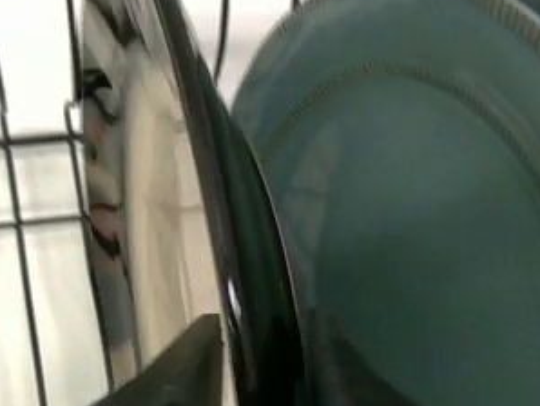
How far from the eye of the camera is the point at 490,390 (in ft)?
0.605

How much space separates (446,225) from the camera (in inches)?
7.84

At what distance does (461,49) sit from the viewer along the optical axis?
7.59 inches

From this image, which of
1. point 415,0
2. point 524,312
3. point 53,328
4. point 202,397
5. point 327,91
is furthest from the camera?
point 53,328

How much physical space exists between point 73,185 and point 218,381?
0.759ft

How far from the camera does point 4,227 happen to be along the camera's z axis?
0.315 metres

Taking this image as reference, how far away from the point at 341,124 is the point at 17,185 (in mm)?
163

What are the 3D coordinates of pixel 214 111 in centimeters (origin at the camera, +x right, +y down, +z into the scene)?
(-0.9, -1.5, 11.6)

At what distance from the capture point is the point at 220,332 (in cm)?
12.8

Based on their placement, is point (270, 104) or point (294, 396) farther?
point (270, 104)

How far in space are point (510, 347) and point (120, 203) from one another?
0.377 feet

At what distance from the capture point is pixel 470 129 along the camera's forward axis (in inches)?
7.64

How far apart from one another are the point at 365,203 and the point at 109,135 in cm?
8.0

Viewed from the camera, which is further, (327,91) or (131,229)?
(327,91)

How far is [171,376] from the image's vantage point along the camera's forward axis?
10.6 centimetres

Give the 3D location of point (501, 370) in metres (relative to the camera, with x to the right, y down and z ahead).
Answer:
(0.060, 0.044, 0.183)

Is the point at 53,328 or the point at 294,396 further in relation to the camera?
the point at 53,328

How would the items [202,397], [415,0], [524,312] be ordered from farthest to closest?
[415,0]
[524,312]
[202,397]

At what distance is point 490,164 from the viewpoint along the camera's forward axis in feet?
0.619

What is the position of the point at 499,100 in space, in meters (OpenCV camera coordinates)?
(0.059, -0.026, 0.185)

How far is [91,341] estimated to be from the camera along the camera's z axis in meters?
0.311

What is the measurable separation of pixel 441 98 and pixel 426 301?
5.8 cm

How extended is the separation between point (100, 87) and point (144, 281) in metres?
0.057
